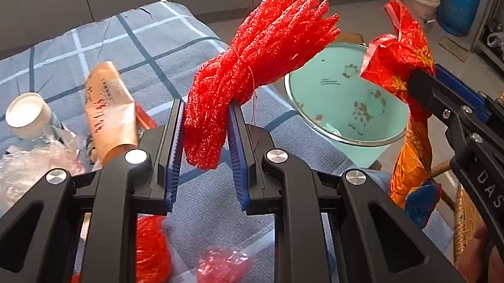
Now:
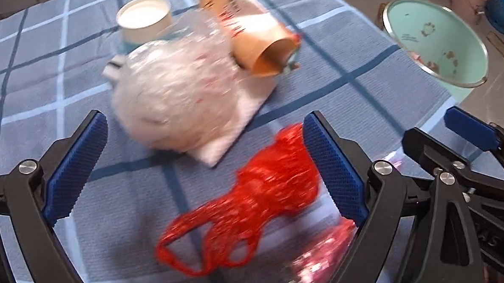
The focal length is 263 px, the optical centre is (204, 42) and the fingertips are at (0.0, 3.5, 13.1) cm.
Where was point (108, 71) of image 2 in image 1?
out of view
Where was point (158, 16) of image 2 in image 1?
[34, 114]
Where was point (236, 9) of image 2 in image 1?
[109, 96]
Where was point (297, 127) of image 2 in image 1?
[143, 223]
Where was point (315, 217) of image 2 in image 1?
out of view
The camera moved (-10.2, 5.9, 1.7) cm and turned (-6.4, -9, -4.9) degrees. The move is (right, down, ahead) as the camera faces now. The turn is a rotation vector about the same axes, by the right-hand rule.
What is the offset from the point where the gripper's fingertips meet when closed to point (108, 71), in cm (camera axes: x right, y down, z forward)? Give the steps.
Same point in image 1: out of view, so can't triangulate
Depth: about 23.0 cm
Right of the camera: about -8.8 cm
Down from the camera: about 2.6 cm
From the fingertips = (right, down, depth) - fingertips = (-8.8, 2.6, 23.0) - (0.0, 3.5, 13.1) = (-8.8, -0.9, 9.9) cm
Between the fingers? no
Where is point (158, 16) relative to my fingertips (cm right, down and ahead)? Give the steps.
Same point in image 1: (34, 114)
Lens distortion: too large to triangulate
Depth: about 23.6 cm
Right of the camera = (x - centre x) * depth / focal length = (158 - 204) * 23.6 / 263 = -4.1 cm
Down from the camera = (y - centre y) * depth / focal length = (16 - 42) * 23.6 / 263 = -2.3 cm
From the fingertips = (right, down, depth) - fingertips = (-4.1, -2.3, 23.6) - (0.0, 3.5, 13.1) = (-4.1, -5.8, 10.5) cm
Between the fingers? no
